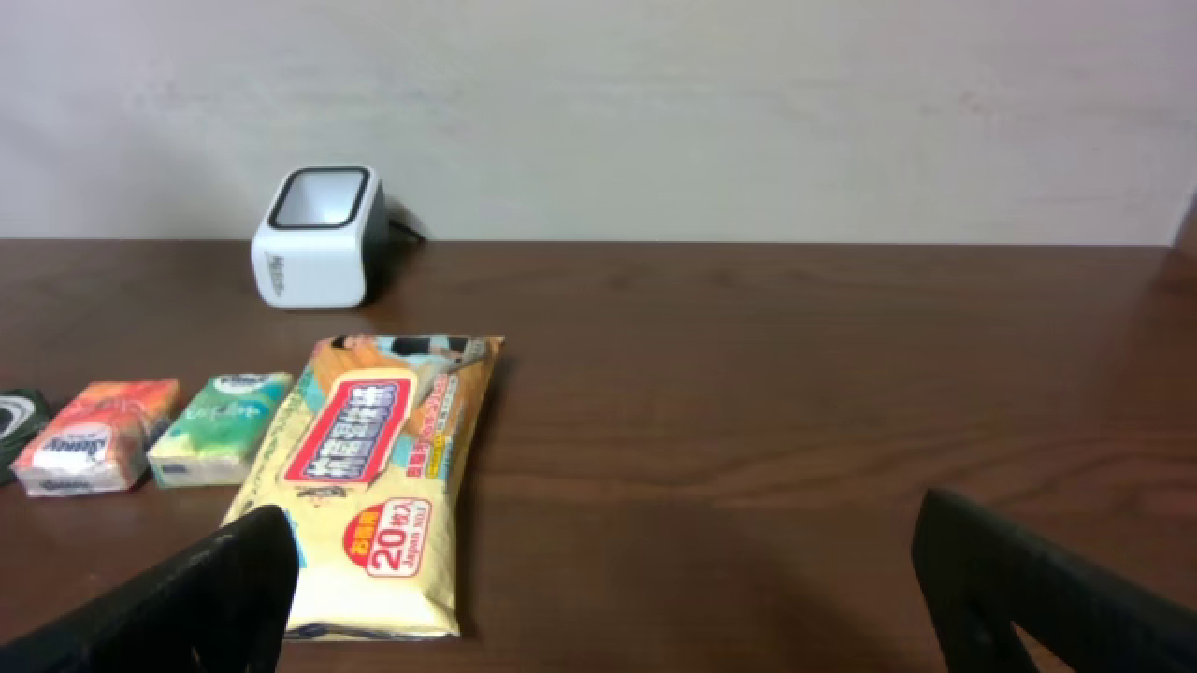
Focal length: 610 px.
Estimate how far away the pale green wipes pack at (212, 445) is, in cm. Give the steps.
Physical span ≈ 8.0 cm
Edge pixels: (177, 487), (275, 372)
Span in the image = √((275 − 177)² + (487 − 372)²) = 151 px
Distance = focal length × physical span ÷ span in the image = 610 × 8.0 ÷ 151 = 32.3 cm
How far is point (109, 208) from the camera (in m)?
0.616
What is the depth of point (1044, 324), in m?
0.466
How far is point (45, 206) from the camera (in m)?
0.618
